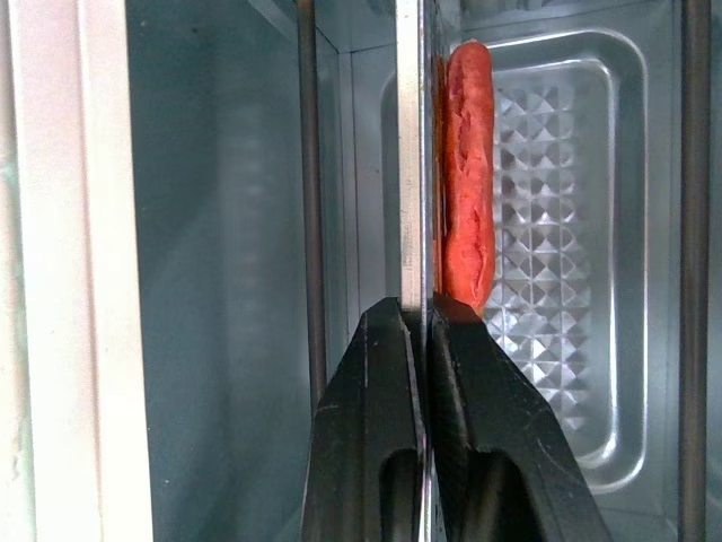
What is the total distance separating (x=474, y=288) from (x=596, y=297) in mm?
176

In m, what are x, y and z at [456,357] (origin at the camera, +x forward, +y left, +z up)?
(0.069, -0.016, -0.013)

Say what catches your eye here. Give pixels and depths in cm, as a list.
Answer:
- sausage tray (542, 261): 25.5 cm

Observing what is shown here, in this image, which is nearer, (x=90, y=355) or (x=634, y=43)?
(x=90, y=355)

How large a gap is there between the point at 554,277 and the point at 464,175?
0.165m

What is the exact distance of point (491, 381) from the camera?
6.5 centimetres

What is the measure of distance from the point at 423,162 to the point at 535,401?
0.046m

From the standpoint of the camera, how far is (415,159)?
0.084m

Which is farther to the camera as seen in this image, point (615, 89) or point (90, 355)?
point (615, 89)

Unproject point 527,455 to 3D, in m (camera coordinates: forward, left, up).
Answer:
(0.057, -0.022, -0.024)

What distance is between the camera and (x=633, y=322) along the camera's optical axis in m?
0.238

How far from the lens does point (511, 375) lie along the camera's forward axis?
0.220 ft

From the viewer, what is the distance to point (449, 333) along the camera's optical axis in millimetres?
74

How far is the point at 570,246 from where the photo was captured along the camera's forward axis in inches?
9.86

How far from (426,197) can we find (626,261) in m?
0.205

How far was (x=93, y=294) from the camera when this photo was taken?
0.337ft

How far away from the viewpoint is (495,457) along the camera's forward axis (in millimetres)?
57
